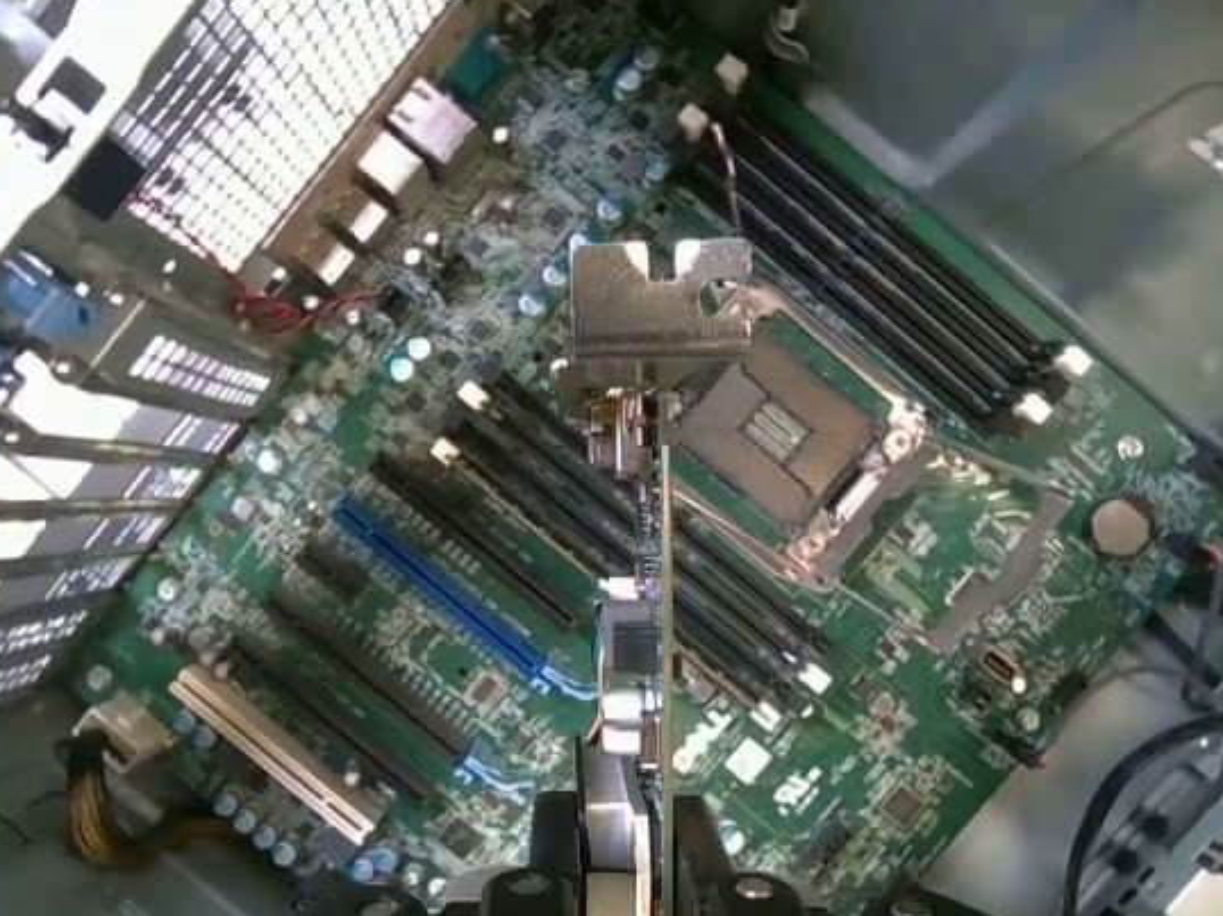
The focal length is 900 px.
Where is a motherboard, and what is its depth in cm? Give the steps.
Position in the image: (935, 514)
Edge pixels: (330, 319), (973, 814)
Size in pixels = √((973 - 330)² + (814 - 319)²) = 811 px
Real size ≈ 28.5 cm
Distance = focal length · real size / size in pixels = 900 · 28.5 / 811 = 31.6 cm
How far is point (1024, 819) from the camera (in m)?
0.322
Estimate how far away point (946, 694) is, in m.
0.311
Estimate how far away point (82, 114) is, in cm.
16.2
